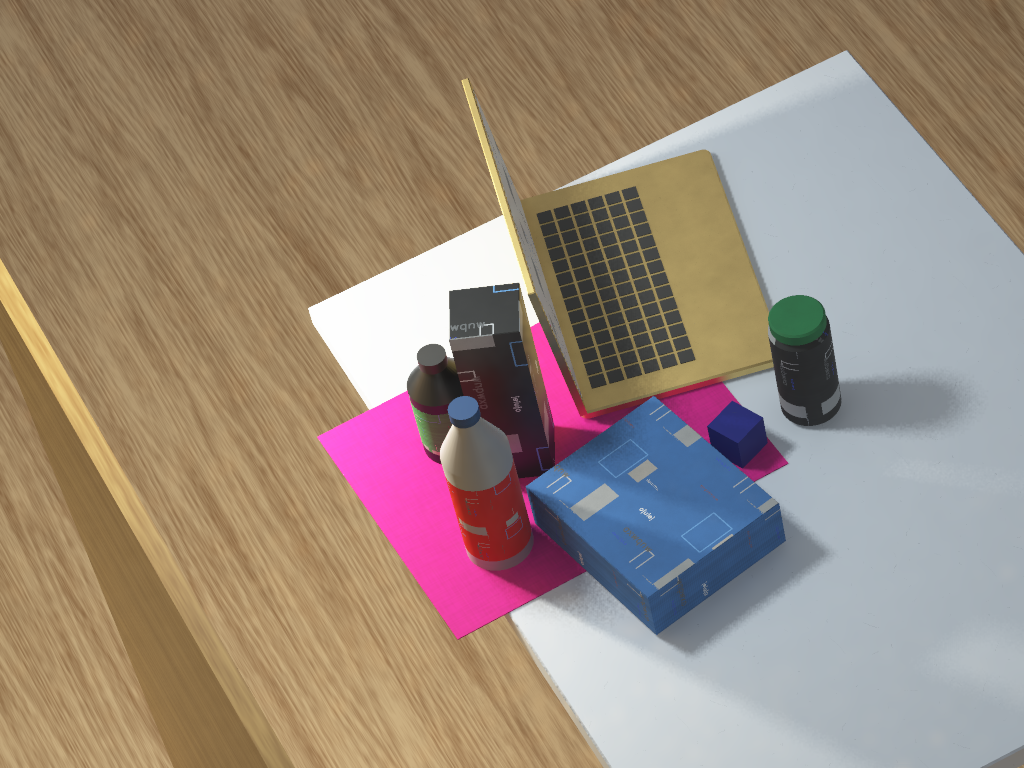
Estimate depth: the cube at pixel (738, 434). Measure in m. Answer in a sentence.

In camera coordinates, the cube at pixel (738, 434) has a depth of 3.80 meters.

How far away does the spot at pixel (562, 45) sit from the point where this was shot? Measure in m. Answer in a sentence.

The spot at pixel (562, 45) sits 5.50 meters from the camera.

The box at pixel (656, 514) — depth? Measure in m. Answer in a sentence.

In this image, the depth of the box at pixel (656, 514) is roughly 3.72 meters.

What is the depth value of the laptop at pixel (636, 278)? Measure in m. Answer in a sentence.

The laptop at pixel (636, 278) appears at a camera distance of 4.00 meters.

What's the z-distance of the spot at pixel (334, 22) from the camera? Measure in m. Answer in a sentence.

From where the picture was taken, the spot at pixel (334, 22) is about 5.61 meters away.

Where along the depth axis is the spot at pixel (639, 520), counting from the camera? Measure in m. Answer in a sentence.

The range from the camera to the spot at pixel (639, 520) is 3.72 meters.

